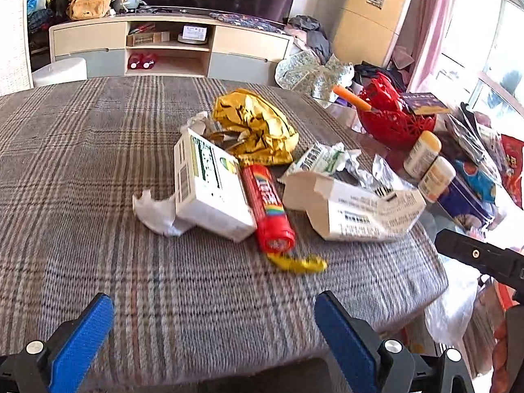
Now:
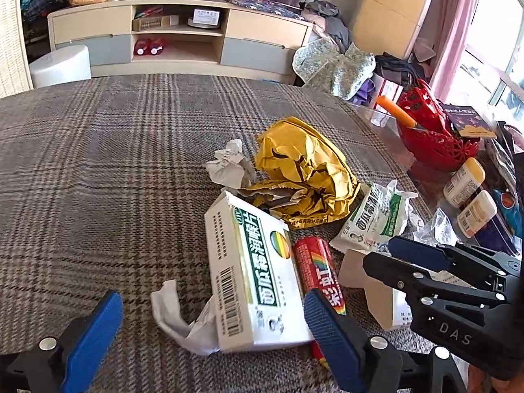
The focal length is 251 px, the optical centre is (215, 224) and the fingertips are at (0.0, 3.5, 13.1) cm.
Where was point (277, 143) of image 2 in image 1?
[225, 100]
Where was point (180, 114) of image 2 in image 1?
[164, 102]
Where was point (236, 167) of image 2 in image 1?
[200, 123]
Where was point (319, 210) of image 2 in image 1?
[261, 147]
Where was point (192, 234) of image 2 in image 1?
[167, 168]
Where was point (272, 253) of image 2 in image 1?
[220, 166]
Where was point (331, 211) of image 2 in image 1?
[270, 148]
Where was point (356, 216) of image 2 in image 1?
[299, 161]
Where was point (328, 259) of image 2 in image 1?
[269, 179]
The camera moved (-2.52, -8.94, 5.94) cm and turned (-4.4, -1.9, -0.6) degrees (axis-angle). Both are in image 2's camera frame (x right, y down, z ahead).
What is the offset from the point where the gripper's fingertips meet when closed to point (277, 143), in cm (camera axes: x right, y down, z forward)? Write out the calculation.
In image 1: (225, 100)
Lens distortion: too large to triangulate
Depth by eye ≈ 17.2 cm
Right of the camera ≈ 4.5 cm
Down from the camera ≈ -5.9 cm
From the fingertips = (right, down, depth) − fingertips = (4.5, -5.9, 17.2) − (0.0, 3.5, 13.1) = (4.5, -9.4, 4.1) cm
Between the fingers? no
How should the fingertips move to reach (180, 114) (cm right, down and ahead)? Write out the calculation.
In image 1: (164, 102)
Lens distortion: too large to triangulate
Depth by eye ≈ 30.2 cm
Right of the camera ≈ -4.6 cm
Down from the camera ≈ -14.2 cm
From the fingertips = (right, down, depth) − fingertips = (-4.6, -14.2, 30.2) − (0.0, 3.5, 13.1) = (-4.6, -17.7, 17.1) cm
Between the fingers? no
